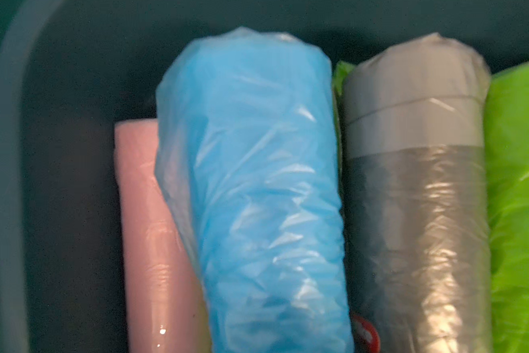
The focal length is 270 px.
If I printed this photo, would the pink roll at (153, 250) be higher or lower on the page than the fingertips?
Higher
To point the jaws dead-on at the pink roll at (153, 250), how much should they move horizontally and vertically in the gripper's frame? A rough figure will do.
Left: 6 centimetres, up: 2 centimetres
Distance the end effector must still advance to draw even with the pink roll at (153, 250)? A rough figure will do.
3 centimetres
